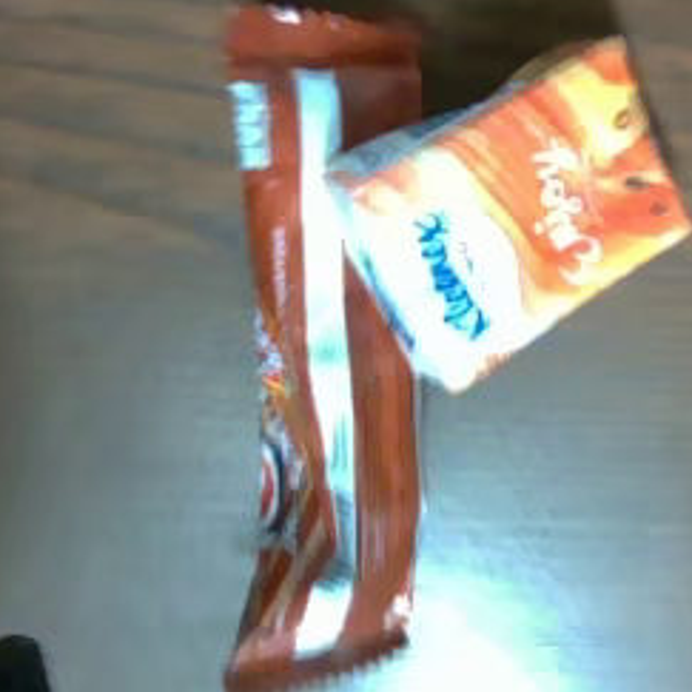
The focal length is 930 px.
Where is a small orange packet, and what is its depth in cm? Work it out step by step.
Pixel: (508, 203)
Endpoints: (468, 108), (565, 314)
Apparent size = √((565 − 468)² + (314 − 108)²) = 228 px
Physical size ≈ 4.9 cm
Distance from the camera = focal length × physical size / apparent size = 930 × 4.9 / 228 = 20.0 cm
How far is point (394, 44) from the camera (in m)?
0.221
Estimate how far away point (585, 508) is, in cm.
26.5
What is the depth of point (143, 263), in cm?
24.1
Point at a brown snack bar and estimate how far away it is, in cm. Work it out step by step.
Pixel: (326, 84)
Endpoints: (323, 15), (323, 673)
Apparent size = 673 − 15 = 658 px
Physical size ≈ 16.2 cm
Distance from the camera = focal length × physical size / apparent size = 930 × 16.2 / 658 = 22.9 cm
